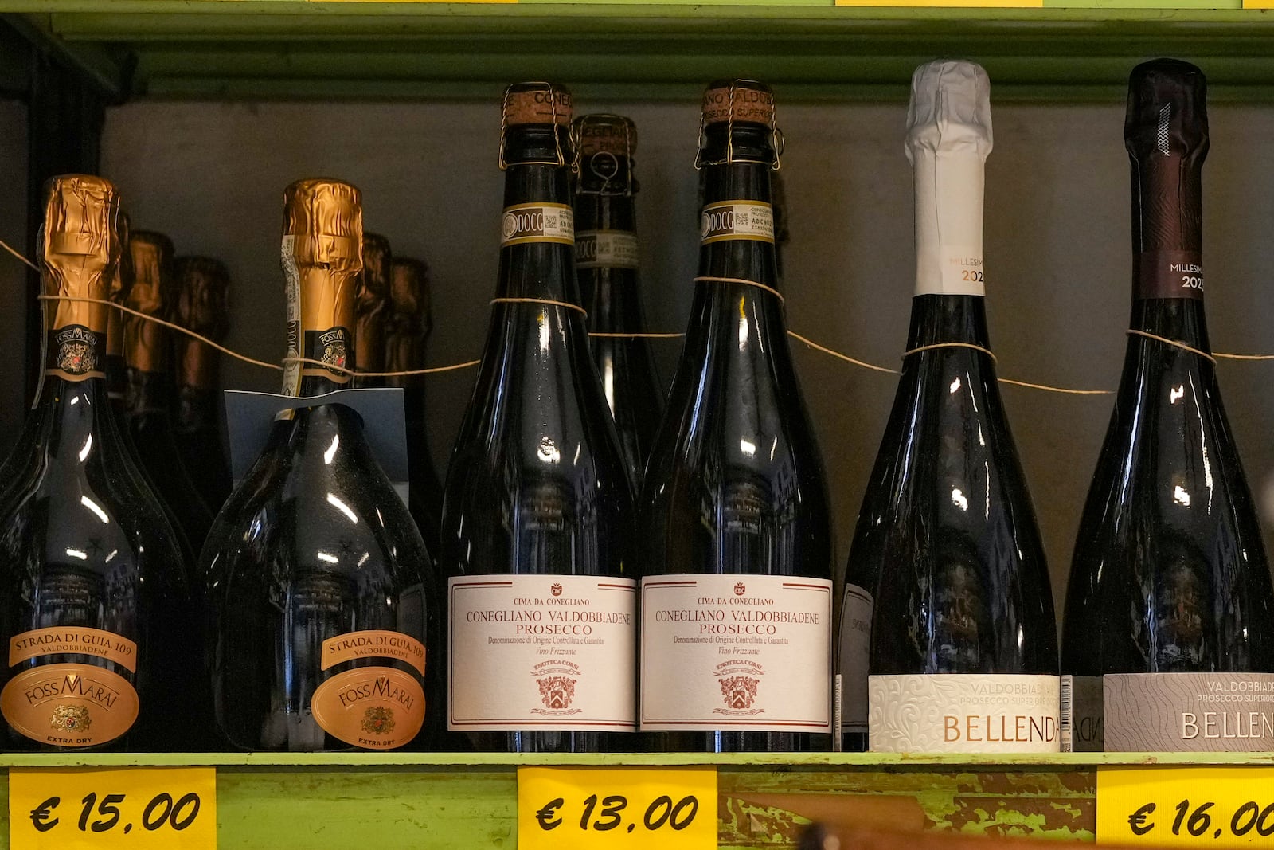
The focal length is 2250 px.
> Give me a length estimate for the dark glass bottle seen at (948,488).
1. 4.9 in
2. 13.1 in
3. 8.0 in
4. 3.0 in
2
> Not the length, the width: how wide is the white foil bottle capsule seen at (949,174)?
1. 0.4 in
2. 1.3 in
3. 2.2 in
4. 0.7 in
2
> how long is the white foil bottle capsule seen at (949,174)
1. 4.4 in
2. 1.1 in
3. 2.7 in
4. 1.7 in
1
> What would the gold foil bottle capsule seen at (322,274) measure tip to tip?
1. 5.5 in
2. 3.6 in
2
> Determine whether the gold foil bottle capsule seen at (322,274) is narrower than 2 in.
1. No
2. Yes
2
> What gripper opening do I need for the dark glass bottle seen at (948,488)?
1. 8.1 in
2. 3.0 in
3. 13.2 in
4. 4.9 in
2
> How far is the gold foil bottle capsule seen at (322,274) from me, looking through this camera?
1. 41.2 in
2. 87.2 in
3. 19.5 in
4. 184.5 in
1
